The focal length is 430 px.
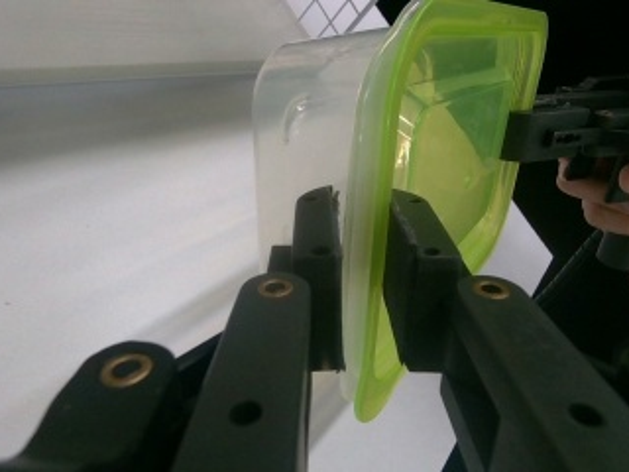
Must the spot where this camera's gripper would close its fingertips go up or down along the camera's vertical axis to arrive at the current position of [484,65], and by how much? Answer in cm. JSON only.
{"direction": "up", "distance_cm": 6.8}

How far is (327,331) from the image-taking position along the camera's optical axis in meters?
0.088

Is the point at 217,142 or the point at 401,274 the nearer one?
the point at 401,274

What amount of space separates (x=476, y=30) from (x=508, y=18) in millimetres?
18

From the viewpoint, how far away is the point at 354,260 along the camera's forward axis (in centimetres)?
10.4

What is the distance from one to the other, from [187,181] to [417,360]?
194 millimetres

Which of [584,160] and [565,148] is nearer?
[565,148]

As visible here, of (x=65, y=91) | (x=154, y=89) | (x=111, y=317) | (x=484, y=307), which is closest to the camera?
(x=484, y=307)

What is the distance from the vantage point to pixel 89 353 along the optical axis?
18.0cm

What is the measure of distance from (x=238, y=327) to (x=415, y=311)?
37mm

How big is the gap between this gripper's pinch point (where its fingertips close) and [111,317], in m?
0.135

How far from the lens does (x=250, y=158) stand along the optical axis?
28.8 cm

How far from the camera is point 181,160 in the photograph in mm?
253

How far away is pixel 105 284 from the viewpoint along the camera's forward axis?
19.6 centimetres

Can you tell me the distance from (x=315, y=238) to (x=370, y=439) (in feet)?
0.635

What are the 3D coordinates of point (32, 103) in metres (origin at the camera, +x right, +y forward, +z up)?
(-0.138, 0.213, 0.065)

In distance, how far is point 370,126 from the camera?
9.6cm

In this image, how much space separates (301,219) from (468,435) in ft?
0.186

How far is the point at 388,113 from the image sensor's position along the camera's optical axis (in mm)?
94

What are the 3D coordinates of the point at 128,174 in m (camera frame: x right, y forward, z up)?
(-0.098, 0.228, 0.033)

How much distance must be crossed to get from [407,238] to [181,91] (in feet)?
0.770

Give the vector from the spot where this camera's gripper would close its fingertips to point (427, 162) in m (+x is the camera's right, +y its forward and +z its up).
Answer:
(0.040, 0.076, 0.027)

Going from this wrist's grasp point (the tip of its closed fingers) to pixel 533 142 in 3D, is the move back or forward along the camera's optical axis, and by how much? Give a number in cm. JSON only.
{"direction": "forward", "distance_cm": 8.6}

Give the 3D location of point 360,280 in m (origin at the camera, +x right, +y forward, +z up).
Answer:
(0.011, 0.104, -0.011)

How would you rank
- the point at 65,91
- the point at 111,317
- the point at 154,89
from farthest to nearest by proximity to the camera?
the point at 154,89
the point at 65,91
the point at 111,317

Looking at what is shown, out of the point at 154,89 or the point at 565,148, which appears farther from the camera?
the point at 154,89

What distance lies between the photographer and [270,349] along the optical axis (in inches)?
2.46
